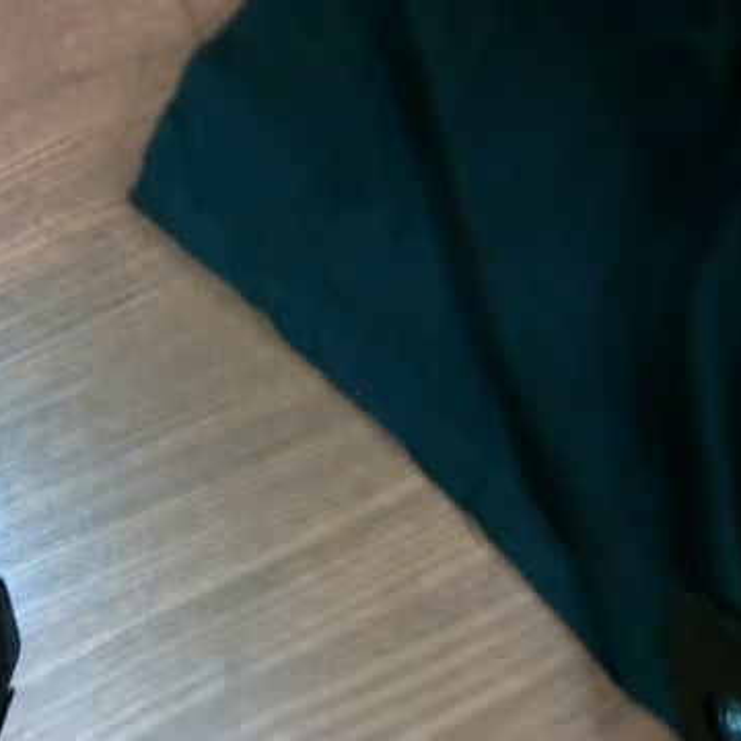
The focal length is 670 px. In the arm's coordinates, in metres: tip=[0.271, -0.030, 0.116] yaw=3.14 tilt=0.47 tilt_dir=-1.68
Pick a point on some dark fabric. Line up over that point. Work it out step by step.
Dark fabric: at (610, 225)
Spot straight below the gripper: (331, 486)
Gap right in the picture ≈ 0.094 m
Gap up in the picture ≈ 0.088 m
Picture right, in the arm's axes = (cos(yaw), sin(yaw)) = (cos(3.14), sin(3.14)) = (-1.000, 0.002)
Picture up, in the arm's axes = (-sin(yaw), cos(yaw)) = (-0.002, -1.000)
Move = gap right × picture right + gap up × picture up = 0.094 × (-1.000, 0.002) + 0.088 × (-0.002, -1.000) = (-0.094, -0.088) m
New position = tip + move = (0.271, -0.030) + (-0.094, -0.088) = (0.177, -0.118) m
Distance to move = √((-0.094)² + (-0.088)²) = 0.129 m
Lined up before moving (within 0.02 m)? 0.129 ≥ 0.02, so no
